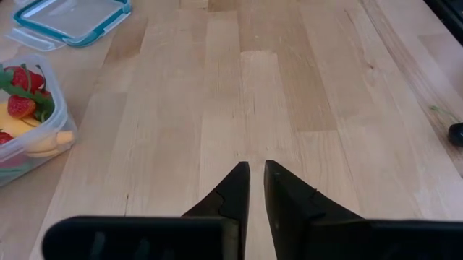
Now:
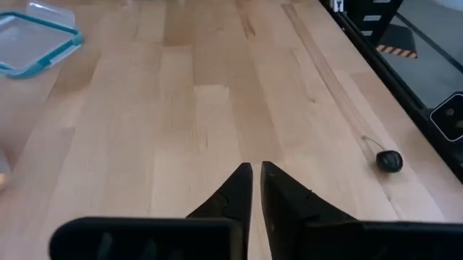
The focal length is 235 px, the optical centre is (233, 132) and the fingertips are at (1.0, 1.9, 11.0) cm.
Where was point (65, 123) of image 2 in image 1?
[119, 89]
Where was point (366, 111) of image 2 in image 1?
[437, 78]
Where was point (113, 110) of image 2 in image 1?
[162, 76]
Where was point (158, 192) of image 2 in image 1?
[206, 155]
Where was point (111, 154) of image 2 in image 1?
[161, 118]
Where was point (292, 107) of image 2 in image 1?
[347, 74]
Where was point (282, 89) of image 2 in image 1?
[336, 54]
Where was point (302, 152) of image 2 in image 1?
[358, 122]
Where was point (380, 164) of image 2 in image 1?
[453, 138]
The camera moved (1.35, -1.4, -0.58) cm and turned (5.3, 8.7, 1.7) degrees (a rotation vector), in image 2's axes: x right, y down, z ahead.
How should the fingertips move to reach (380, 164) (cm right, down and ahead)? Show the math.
In image 1: (453, 138)
Lens distortion: small, but the shift is too small to rely on once the turn is undone
Depth ≈ 25.2 cm
Right of the camera ≈ 15.9 cm
Down from the camera ≈ 3.5 cm
From the fingertips = (right, down, depth) − fingertips = (15.9, 3.5, 25.2) − (1.0, 1.9, 11.0) = (14.9, 1.6, 14.2) cm
Is that point where the fingertips would close? no
